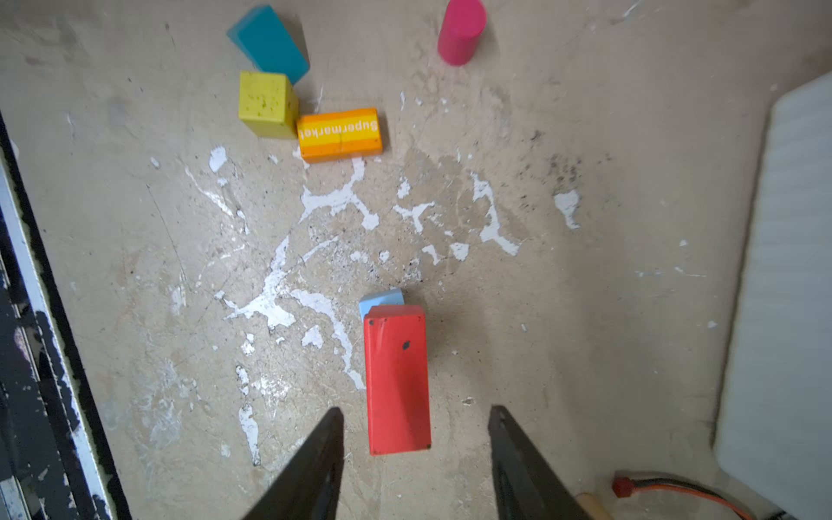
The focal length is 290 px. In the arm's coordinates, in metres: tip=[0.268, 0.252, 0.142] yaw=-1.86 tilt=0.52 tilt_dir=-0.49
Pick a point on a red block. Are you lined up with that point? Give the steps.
Red block: pixel (394, 323)
Where the gripper would land: (401, 378)
Offset right in the image ≈ -0.004 m
Offset up in the image ≈ 0.024 m
Image right, in the arm's axes = (cos(yaw), sin(yaw)) = (cos(-1.86), sin(-1.86)) = (-0.285, -0.958)
Image up, in the arm's axes = (-sin(yaw), cos(yaw)) = (0.958, -0.285)
Move = offset right × image right + offset up × image up = -0.004 × (-0.285, -0.958) + 0.024 × (0.958, -0.285) = (0.024, -0.003) m
New position = tip + move = (0.268, 0.252) + (0.024, -0.003) = (0.292, 0.249) m
Length of the move = √(0.024² + (-0.003)²) = 0.024 m
Lined up (within 0.02 m)? 0.024 ≥ 0.02, so no
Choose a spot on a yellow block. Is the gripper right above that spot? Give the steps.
Yellow block: pixel (270, 105)
Where the gripper would land: (401, 378)
Offset right in the image ≈ -0.083 m
Offset up in the image ≈ 0.149 m
Image right, in the arm's axes = (cos(yaw), sin(yaw)) = (cos(-1.86), sin(-1.86)) = (-0.285, -0.958)
Image up, in the arm's axes = (-sin(yaw), cos(yaw)) = (0.958, -0.285)
Move = offset right × image right + offset up × image up = -0.083 × (-0.285, -0.958) + 0.149 × (0.958, -0.285) = (0.166, 0.037) m
New position = tip + move = (0.268, 0.252) + (0.166, 0.037) = (0.434, 0.289) m
Length of the move = √(0.166² + 0.037²) = 0.170 m
Lined up (within 0.02 m)? 0.170 ≥ 0.02, so no
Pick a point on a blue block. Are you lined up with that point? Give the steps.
Blue block: pixel (261, 37)
Where the gripper would land: (401, 378)
Offset right in the image ≈ -0.090 m
Offset up in the image ≈ 0.195 m
Image right, in the arm's axes = (cos(yaw), sin(yaw)) = (cos(-1.86), sin(-1.86)) = (-0.285, -0.958)
Image up, in the arm's axes = (-sin(yaw), cos(yaw)) = (0.958, -0.285)
Move = offset right × image right + offset up × image up = -0.090 × (-0.285, -0.958) + 0.195 × (0.958, -0.285) = (0.212, 0.031) m
New position = tip + move = (0.268, 0.252) + (0.212, 0.031) = (0.480, 0.283) m
Length of the move = √(0.212² + 0.031²) = 0.214 m
Lined up (within 0.02 m)? 0.214 ≥ 0.02, so no
